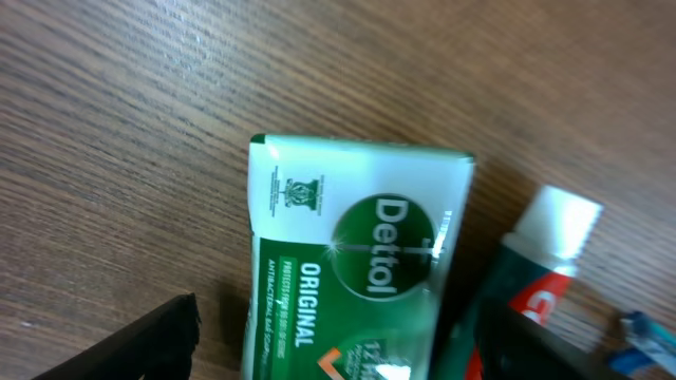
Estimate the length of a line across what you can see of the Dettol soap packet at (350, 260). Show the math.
Physical size ≈ 5.2 cm
Edges: (252, 256), (449, 264)
Size in the image = sqrt((449 - 252)^2 + (264 - 256)^2) = 197 px
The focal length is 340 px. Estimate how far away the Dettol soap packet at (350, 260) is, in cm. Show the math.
Depth = focal length * physical size / size in the image = 340 * 5.2 / 197 = 9.0 cm
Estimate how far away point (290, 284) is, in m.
0.088
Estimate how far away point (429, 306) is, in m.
0.092
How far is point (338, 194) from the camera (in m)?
0.085
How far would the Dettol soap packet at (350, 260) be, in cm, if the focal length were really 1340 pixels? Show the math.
Depth = focal length * physical size / size in the image = 1340 * 5.2 / 197 = 35.4 cm
